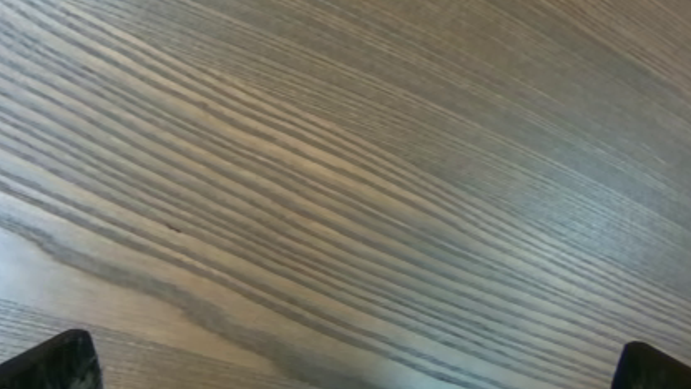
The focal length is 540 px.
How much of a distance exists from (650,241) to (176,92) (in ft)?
1.079

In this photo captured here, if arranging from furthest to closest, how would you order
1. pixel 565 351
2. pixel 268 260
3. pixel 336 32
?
pixel 565 351, pixel 268 260, pixel 336 32

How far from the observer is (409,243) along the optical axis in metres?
0.328

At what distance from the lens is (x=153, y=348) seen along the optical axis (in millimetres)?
307

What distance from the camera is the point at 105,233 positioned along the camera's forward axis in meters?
0.285

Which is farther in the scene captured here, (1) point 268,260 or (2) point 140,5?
(1) point 268,260

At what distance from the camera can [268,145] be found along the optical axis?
0.962 ft

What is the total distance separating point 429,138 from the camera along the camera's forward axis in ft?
1.032

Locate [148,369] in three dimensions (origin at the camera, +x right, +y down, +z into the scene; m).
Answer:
(-0.110, 0.098, 0.309)

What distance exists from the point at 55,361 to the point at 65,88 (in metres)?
0.215

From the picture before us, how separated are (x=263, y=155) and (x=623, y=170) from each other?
0.782ft

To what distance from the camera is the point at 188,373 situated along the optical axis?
31.6 centimetres

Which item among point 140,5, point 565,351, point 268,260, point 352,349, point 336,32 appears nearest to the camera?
point 140,5

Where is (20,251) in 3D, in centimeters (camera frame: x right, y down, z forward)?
(-16.4, 2.9, 27.7)

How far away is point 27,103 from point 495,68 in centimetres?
24.9

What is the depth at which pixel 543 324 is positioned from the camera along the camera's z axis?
1.212 ft

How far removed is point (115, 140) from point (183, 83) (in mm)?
44

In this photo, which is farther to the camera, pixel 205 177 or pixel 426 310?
pixel 426 310

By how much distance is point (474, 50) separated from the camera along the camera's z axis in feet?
1.008

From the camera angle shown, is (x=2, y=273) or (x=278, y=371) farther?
(x=278, y=371)

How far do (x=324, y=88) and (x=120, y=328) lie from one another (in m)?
0.172

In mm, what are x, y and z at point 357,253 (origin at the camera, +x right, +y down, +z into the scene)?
(8, 35, 322)

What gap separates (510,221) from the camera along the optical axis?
1.122ft
